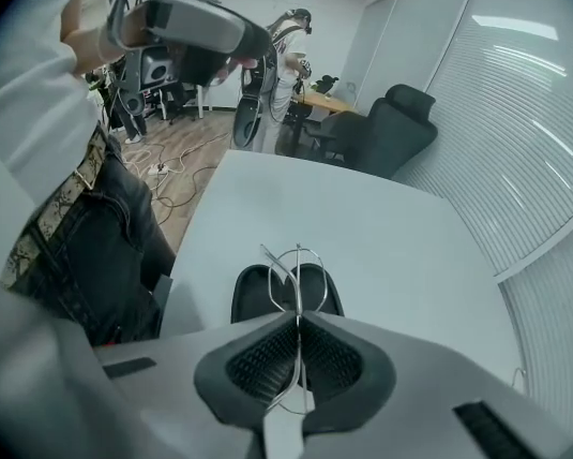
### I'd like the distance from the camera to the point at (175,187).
129.4 cm.

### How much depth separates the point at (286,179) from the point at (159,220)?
69.2 cm.

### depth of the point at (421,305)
24.1 cm.

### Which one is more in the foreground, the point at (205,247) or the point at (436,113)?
The point at (205,247).

